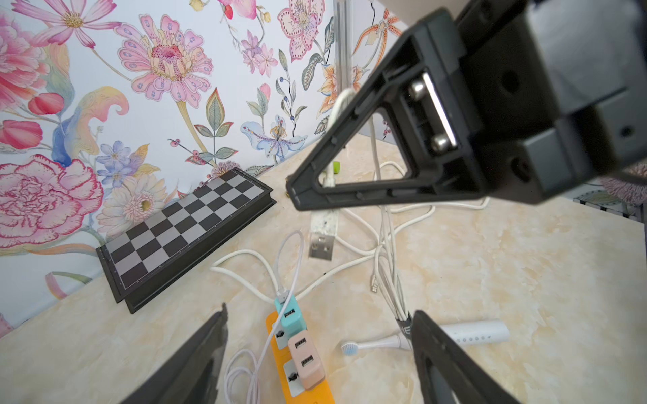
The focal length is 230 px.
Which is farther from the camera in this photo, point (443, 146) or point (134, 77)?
point (134, 77)

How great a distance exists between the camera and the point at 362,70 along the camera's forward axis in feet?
2.37

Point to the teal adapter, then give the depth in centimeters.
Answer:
(289,314), 27.0 centimeters

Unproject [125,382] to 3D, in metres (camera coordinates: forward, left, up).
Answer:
(0.302, 0.259, -0.232)

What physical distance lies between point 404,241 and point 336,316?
180 mm

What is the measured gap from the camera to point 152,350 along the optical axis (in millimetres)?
327

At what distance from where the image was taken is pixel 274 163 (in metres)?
0.69

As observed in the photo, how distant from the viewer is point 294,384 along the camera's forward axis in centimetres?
25.7

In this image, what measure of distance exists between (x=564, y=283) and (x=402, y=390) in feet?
0.97

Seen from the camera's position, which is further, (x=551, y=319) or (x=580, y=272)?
(x=580, y=272)

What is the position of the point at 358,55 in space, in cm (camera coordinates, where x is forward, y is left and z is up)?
(70.9, -11.8, 41.4)

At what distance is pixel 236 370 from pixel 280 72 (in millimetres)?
605

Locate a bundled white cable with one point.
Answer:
[388, 279]

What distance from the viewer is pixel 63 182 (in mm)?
374

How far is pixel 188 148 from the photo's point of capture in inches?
19.66

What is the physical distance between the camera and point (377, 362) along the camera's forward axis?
0.952 ft

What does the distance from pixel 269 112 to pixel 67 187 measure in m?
0.42

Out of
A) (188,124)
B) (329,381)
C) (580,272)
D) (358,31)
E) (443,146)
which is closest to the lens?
(443,146)

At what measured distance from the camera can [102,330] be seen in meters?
0.36
